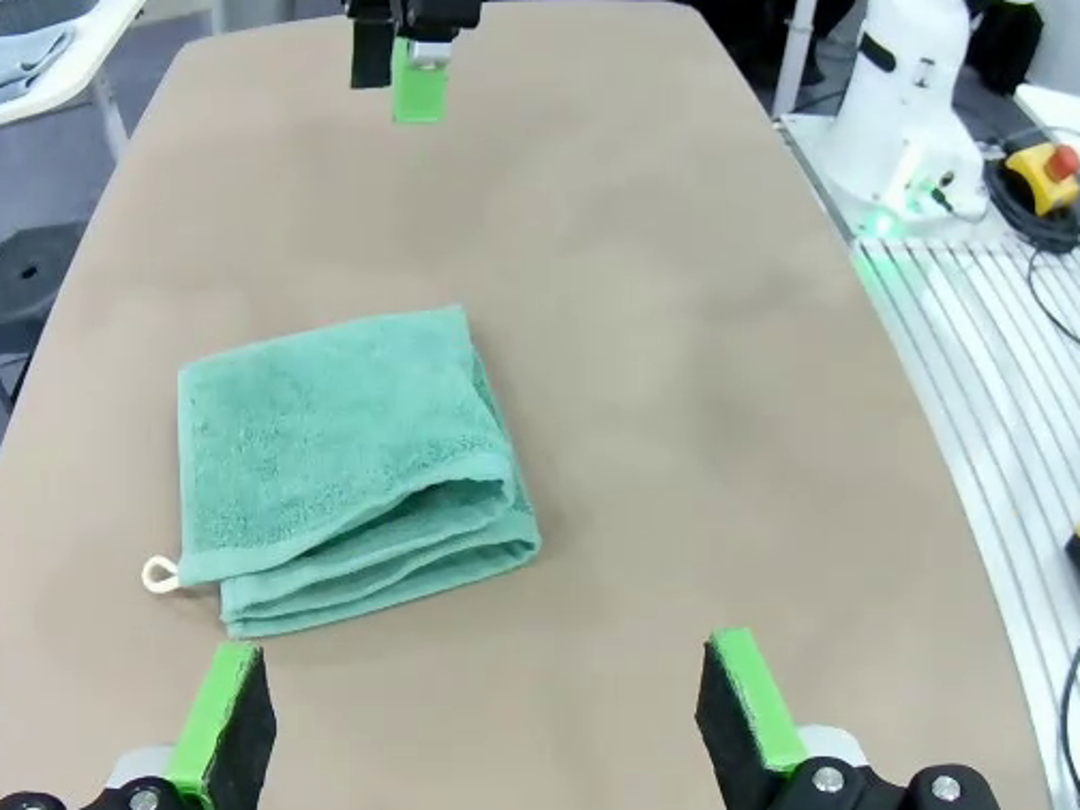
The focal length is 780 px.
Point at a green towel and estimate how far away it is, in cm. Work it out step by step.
Location: (350, 474)
Edges: (182, 510), (504, 430)
Apparent span = sqrt((504 - 182)^2 + (510 - 430)^2) = 332 px
True span ≈ 17.8 cm
Depth = focal length * true span / apparent span = 780 * 17.8 / 332 = 41.8 cm
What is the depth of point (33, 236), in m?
1.320
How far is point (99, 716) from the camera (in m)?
0.346
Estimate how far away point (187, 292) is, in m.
0.522
